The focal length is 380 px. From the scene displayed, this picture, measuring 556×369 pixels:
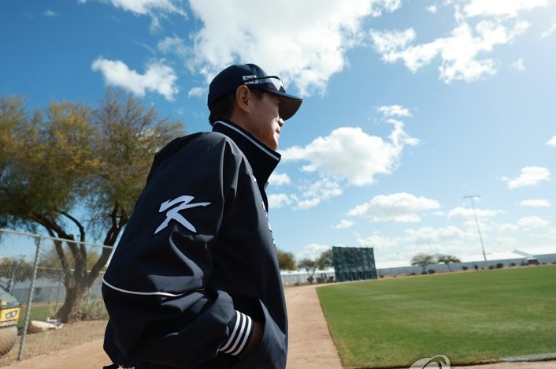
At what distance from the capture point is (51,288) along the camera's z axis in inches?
572

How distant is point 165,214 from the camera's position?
115cm

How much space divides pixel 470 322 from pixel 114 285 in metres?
9.97

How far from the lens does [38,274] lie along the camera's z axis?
451 inches

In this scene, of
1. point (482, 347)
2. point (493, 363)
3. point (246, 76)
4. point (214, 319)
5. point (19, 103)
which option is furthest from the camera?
point (19, 103)

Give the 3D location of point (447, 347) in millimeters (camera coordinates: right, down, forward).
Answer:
(2998, 2846, 6729)

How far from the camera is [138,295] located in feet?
3.37

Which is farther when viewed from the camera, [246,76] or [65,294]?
[65,294]

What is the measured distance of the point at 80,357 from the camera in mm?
8975

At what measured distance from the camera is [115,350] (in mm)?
1587

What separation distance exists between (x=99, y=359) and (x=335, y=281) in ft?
213

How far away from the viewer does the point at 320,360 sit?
708cm

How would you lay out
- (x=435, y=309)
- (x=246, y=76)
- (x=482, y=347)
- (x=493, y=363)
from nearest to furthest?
(x=246, y=76), (x=493, y=363), (x=482, y=347), (x=435, y=309)

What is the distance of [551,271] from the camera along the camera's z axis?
35572 millimetres

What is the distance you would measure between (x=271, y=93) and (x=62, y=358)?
382 inches

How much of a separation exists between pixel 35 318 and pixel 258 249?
1845 cm

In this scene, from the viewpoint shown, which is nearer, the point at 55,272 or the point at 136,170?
the point at 55,272

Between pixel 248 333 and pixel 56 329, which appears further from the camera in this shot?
pixel 56 329

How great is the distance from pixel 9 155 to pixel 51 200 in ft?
7.55

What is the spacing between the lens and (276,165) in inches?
69.9

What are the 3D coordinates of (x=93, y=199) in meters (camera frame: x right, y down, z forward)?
(-8.57, 0.63, 18.21)

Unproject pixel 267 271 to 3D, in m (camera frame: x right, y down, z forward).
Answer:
(-0.03, 0.30, 1.34)

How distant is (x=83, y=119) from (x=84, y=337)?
8.96 m
